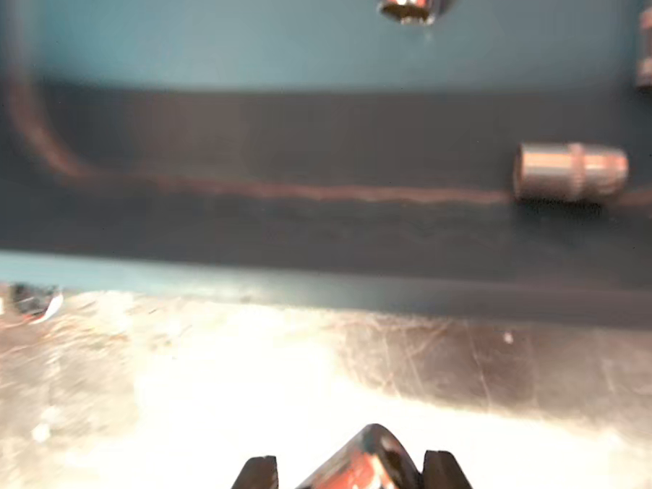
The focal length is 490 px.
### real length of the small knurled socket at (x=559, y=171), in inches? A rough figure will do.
About 1 inch.

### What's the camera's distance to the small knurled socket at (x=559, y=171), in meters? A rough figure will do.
Close to 0.12 meters.

